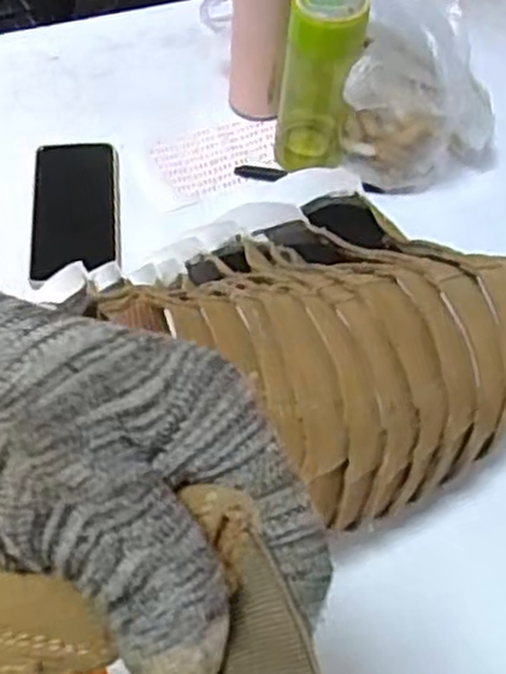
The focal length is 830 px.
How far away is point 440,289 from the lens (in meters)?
0.55

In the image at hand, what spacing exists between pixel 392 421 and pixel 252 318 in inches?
4.13

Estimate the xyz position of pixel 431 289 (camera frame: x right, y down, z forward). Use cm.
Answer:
(11.7, -3.2, 55.1)

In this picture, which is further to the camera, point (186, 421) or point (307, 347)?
point (307, 347)

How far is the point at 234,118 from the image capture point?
0.83 m

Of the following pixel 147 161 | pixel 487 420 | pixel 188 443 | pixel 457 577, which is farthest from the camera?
pixel 147 161

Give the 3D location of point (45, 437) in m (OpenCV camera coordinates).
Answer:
(-0.043, 0.020, 0.172)

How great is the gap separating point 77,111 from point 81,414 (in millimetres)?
723

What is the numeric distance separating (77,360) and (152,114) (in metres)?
0.69

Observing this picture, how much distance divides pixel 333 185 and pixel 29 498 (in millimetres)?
542

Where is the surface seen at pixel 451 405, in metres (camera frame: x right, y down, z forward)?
(0.124, 0.041, 0.538)

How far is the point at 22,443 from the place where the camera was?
0.562ft

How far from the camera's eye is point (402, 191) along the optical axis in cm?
79.7

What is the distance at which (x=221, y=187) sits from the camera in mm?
792

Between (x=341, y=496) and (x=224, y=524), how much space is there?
1.138 feet

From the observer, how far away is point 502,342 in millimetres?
568

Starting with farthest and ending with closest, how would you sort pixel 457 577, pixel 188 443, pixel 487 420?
pixel 457 577 → pixel 487 420 → pixel 188 443

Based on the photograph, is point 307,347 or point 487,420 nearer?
point 307,347

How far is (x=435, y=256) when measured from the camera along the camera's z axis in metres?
0.59

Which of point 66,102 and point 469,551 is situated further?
point 66,102

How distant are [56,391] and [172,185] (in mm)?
632

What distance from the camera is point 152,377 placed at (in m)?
0.19

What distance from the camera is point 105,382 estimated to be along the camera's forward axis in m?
0.18
